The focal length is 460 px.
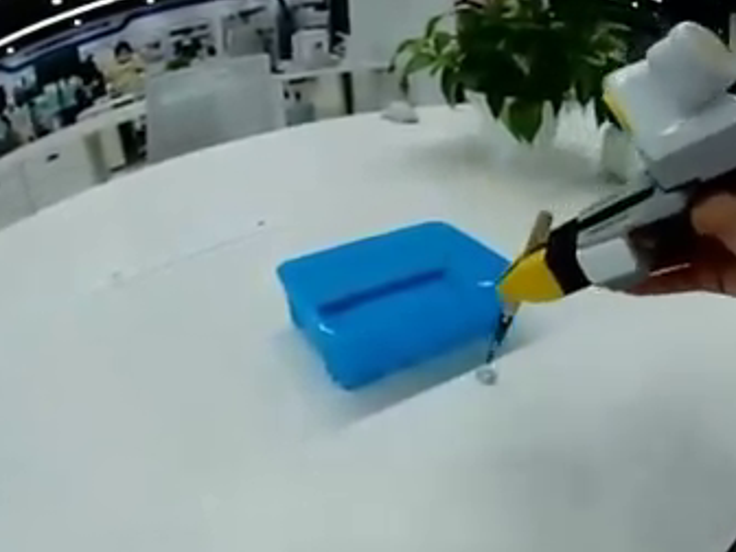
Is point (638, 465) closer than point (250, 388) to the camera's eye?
Yes

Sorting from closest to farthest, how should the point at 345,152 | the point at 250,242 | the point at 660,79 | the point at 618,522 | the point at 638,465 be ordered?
the point at 660,79, the point at 618,522, the point at 638,465, the point at 250,242, the point at 345,152

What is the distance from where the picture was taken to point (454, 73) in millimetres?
712

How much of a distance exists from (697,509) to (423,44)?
75.9cm

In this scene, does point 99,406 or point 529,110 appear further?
point 529,110

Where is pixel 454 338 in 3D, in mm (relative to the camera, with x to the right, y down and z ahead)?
(67, 48, 354)

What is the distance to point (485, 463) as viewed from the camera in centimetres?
26.6

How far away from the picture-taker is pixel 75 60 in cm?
391.1

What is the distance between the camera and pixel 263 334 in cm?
39.7

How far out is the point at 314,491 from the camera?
10.07 inches

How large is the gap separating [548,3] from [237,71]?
1.147m

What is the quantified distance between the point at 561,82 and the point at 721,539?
0.641 meters

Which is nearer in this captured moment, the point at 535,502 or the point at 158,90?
the point at 535,502

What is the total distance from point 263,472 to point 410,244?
0.248 metres

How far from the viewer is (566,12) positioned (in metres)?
0.602

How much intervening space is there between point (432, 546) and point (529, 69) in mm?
599

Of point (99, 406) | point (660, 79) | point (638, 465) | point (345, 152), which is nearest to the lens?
point (660, 79)

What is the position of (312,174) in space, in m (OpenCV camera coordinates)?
(-0.093, -0.174, 0.768)

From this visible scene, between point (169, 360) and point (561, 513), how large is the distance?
1.086ft

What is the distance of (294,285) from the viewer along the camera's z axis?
361 millimetres

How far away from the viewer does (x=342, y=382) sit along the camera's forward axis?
32.1 centimetres

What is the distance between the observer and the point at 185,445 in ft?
0.959

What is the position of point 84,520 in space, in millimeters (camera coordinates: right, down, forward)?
(-195, 152, 237)
